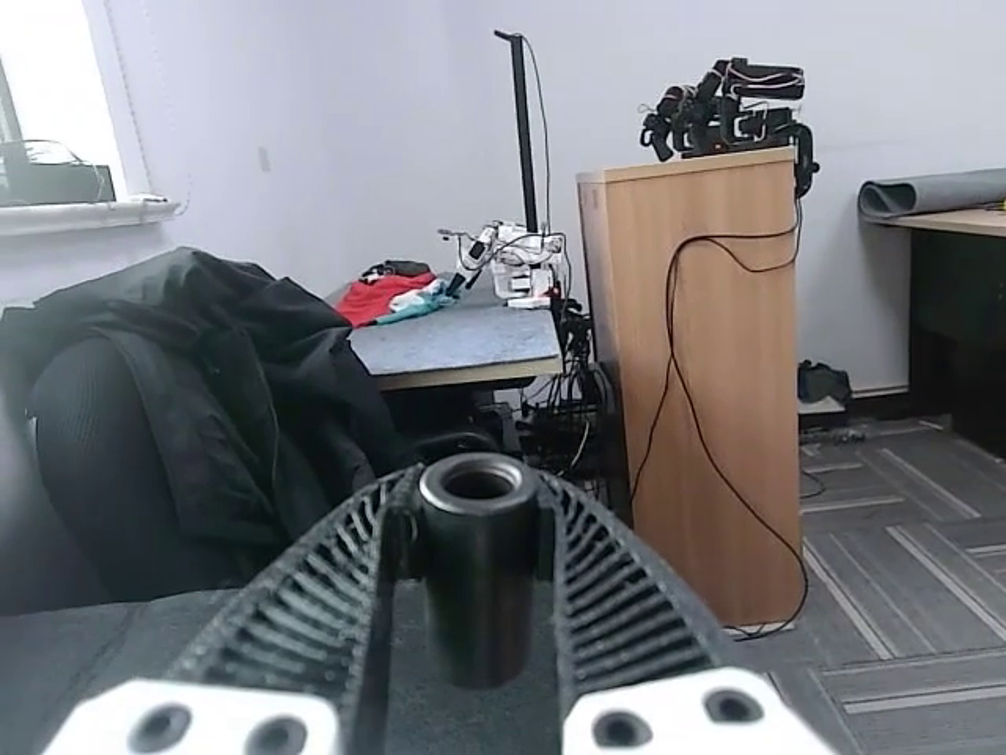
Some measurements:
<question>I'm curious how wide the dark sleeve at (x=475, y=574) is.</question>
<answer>0.8 inches</answer>
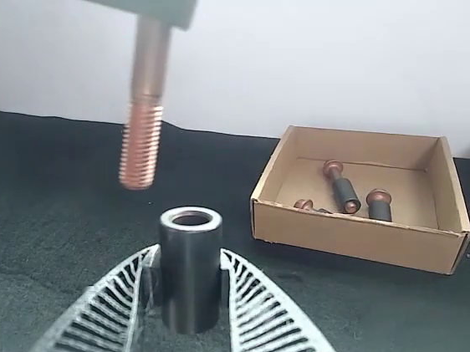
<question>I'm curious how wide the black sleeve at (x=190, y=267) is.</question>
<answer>0.7 inches</answer>
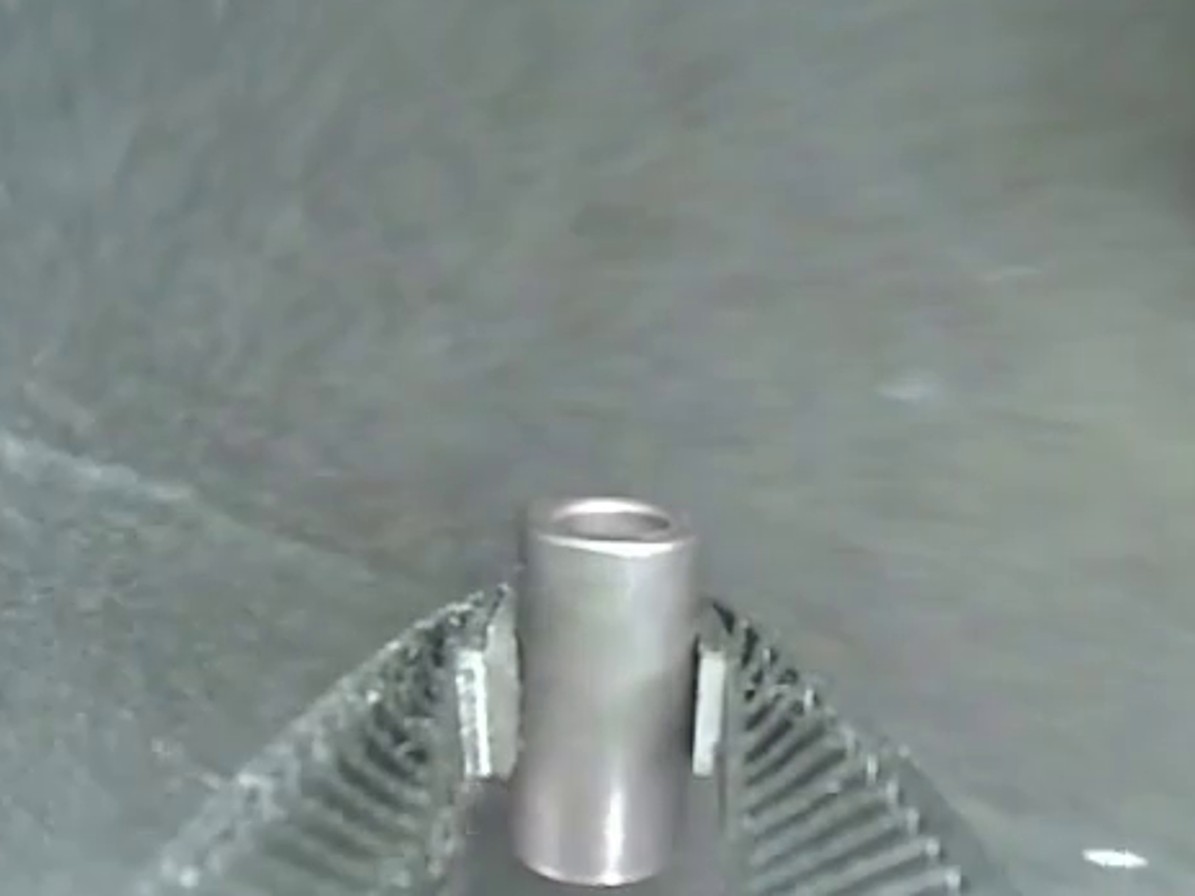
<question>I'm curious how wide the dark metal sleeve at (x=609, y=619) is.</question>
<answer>0.7 inches</answer>
